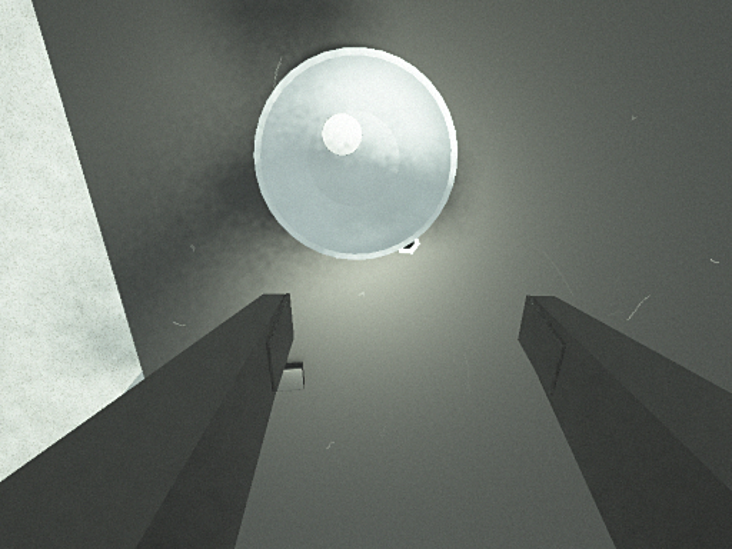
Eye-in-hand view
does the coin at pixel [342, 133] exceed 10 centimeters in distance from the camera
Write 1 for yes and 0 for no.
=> 1
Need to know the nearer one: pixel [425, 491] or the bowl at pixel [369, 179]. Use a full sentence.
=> For pixel [425, 491] versus the bowl at pixel [369, 179], closer to the camera is the bowl at pixel [369, 179].
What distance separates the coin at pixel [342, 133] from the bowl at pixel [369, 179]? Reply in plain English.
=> Straight-line distance, the coin at pixel [342, 133] to the bowl at pixel [369, 179]: 2.9 centimeters.
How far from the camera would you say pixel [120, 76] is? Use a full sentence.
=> From the viewpoint of this photo, pixel [120, 76] is 20.8 centimeters away.
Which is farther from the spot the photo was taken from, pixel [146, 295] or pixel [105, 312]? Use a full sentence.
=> Comparing pixel [105, 312] and pixel [146, 295], the more distant object is pixel [105, 312].
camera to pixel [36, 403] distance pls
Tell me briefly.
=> The scene depth at pixel [36, 403] is 114.4 centimeters.
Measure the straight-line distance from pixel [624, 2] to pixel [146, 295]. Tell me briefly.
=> Pixel [624, 2] and pixel [146, 295] sit about 32.0 centimeters from each other.
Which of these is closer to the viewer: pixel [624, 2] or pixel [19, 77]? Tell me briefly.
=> Depth-wise, of pixel [624, 2] and pixel [19, 77], the nearer is pixel [624, 2].
